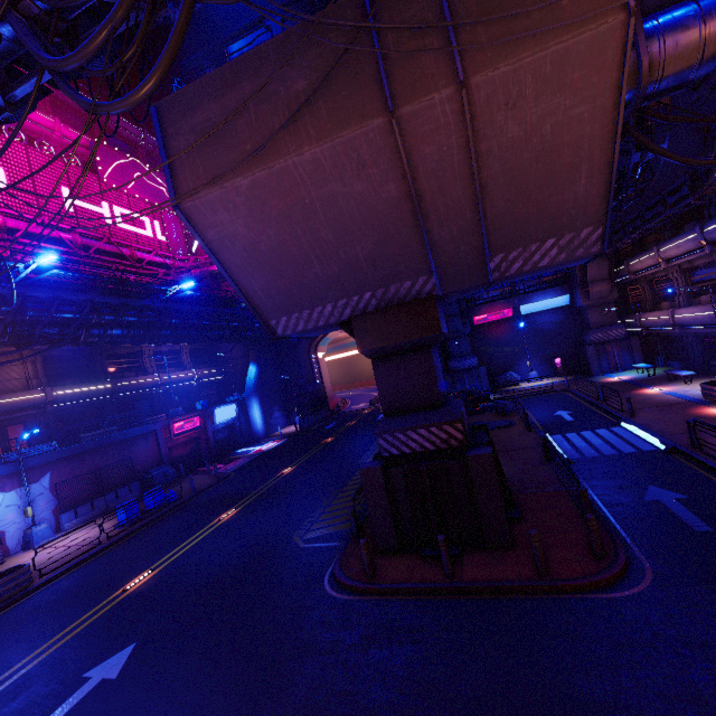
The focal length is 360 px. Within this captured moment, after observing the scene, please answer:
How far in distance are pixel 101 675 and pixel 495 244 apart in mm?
14696

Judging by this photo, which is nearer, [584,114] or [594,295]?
[584,114]

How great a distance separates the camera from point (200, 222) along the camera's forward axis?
9.41 m

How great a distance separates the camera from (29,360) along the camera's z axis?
86.2ft

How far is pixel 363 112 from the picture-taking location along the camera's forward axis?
7613 millimetres

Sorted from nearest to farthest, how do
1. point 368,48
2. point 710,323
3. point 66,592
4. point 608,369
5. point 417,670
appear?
point 368,48 → point 417,670 → point 66,592 → point 710,323 → point 608,369

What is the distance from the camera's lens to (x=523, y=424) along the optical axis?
21859 mm

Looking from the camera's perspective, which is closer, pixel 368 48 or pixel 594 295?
pixel 368 48

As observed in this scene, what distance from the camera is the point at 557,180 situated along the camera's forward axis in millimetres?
8195

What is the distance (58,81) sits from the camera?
6.66 metres

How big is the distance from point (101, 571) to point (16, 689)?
618cm

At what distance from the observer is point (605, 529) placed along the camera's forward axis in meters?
9.84

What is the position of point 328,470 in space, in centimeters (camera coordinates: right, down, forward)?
(-182, 690, 2198)

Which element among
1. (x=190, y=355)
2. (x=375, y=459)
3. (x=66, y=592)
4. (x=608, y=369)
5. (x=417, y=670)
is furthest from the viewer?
(x=190, y=355)

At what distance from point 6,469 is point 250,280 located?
19479 millimetres

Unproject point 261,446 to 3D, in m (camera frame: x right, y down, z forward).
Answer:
(-9.43, 8.66, 34.88)

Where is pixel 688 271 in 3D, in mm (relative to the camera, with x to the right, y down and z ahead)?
(22509, -5903, 24375)

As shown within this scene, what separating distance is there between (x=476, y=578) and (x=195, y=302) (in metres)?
24.1

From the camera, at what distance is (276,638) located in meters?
8.77

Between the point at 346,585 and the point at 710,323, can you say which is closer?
the point at 346,585

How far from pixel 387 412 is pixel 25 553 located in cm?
2111

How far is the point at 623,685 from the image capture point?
5.94 metres

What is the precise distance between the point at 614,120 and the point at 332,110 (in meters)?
5.83
